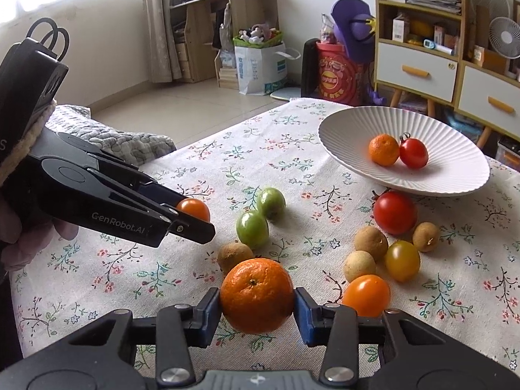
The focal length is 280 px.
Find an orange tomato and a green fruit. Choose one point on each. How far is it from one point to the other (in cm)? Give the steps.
Orange tomato: pixel (367, 293), depth ≈ 15.8 cm
Green fruit: pixel (251, 225), depth ≈ 22.6 cm
Offset across the image ≈ 8.4 cm
Depth offset = 22.6 − 15.8 = 6.8 cm
Distance = √(offset across the image² + depth offset²) = √(8.4² + 6.8²) = 10.8 cm
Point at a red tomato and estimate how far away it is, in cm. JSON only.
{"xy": [394, 212], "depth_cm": 21.6}
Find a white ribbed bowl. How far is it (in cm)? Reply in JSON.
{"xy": [457, 168], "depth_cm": 25.8}
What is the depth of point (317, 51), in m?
1.19
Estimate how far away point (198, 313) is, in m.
0.10
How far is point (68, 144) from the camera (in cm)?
16.7
